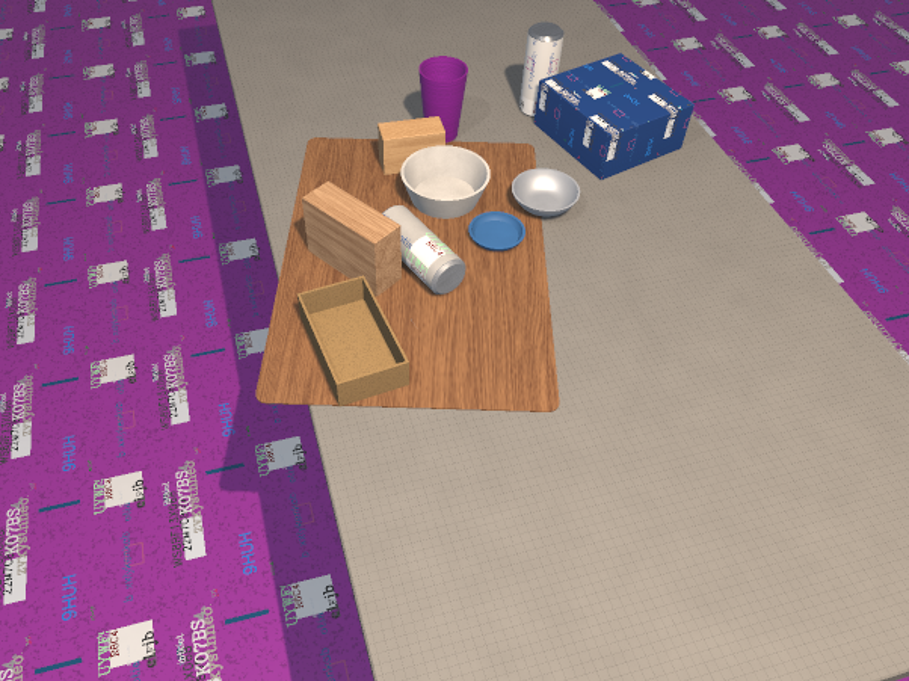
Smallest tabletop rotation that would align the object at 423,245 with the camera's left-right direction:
53°
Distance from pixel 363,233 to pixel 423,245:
0.08 metres
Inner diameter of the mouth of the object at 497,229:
0.07 metres
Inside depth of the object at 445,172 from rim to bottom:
0.04 metres
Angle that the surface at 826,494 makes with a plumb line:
90°
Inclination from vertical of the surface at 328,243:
0°
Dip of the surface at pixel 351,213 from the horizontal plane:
0°
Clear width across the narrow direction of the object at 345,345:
0.08 metres
